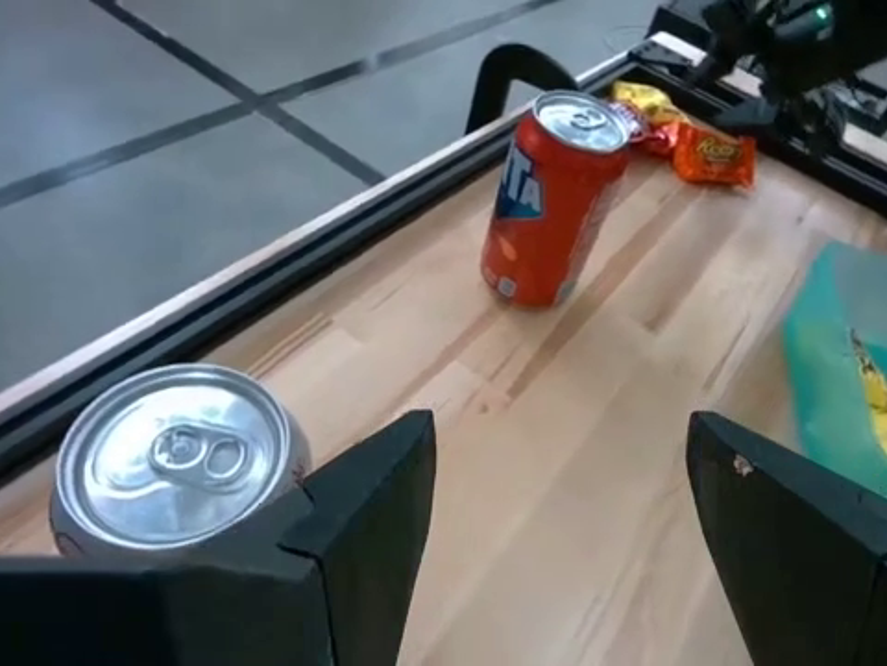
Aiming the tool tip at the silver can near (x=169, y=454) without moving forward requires 99 mm to the left and 25 mm down.
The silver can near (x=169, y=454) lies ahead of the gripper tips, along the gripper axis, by 36 mm.
